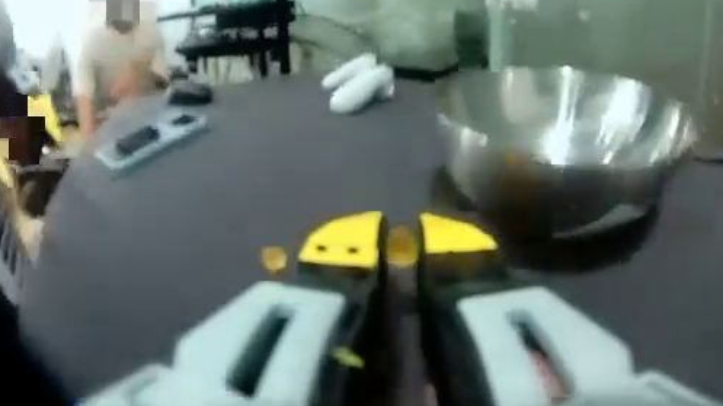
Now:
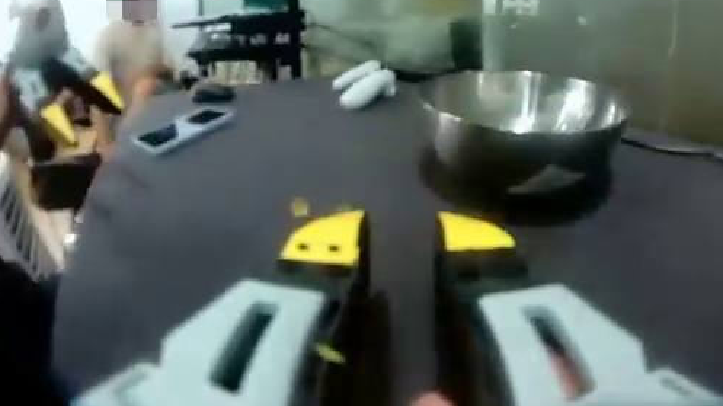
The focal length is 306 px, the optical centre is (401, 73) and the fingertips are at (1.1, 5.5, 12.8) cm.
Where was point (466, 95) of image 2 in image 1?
[489, 103]
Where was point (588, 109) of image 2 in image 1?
[639, 114]
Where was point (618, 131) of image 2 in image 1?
[684, 158]
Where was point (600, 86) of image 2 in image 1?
[652, 87]
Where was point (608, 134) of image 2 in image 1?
[674, 164]
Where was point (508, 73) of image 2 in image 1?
[540, 72]
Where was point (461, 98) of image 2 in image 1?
[484, 107]
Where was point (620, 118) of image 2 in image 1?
[687, 137]
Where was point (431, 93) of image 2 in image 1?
[447, 103]
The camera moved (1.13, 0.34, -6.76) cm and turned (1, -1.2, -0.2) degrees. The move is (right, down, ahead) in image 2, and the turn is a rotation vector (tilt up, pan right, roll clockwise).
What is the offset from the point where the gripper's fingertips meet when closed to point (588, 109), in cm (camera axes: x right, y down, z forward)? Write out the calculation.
Same point in image 1: (639, 114)
Lens distortion: too large to triangulate
Estimated depth ≈ 27.4 cm
Right of the camera ≈ 19.4 cm
Down from the camera ≈ 3.8 cm
Offset = (right, down, depth) - fingertips = (19.4, 3.8, 27.4) - (1.1, 5.5, 12.8) = (18.3, -1.7, 14.6) cm
Would the fingertips close on that exact spot? no
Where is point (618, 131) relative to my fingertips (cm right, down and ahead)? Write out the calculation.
Same point in image 1: (684, 158)
Lens distortion: too large to triangulate
Estimated depth ≈ 18.2 cm
Right of the camera ≈ 16.1 cm
Down from the camera ≈ 4.3 cm
Offset = (right, down, depth) - fingertips = (16.1, 4.3, 18.2) - (1.1, 5.5, 12.8) = (15.0, -1.2, 5.4) cm
Would the fingertips close on that exact spot? no
